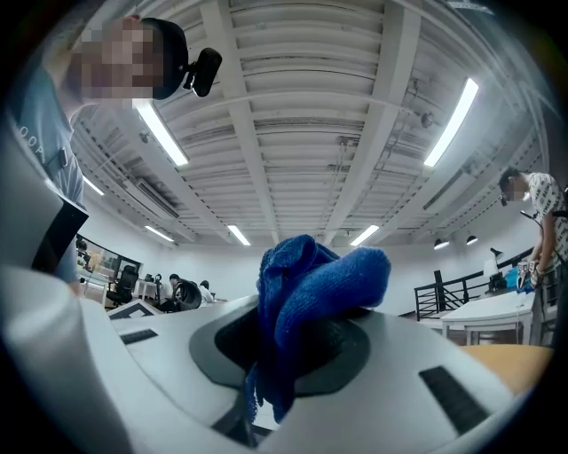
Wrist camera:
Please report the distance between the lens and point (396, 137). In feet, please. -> 4.5 ft
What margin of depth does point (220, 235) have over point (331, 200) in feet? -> 3.9 ft
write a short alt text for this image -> Fisheye view from a gripper camera in a bright white workshop, with a bunched blue cloth up close and people in the background.
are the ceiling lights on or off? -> The ceiling lights are on.
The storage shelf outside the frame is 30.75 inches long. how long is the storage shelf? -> The storage shelf is 30.75 inches long.
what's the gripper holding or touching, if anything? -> It appears to be holding a bunched-up blue cloth.
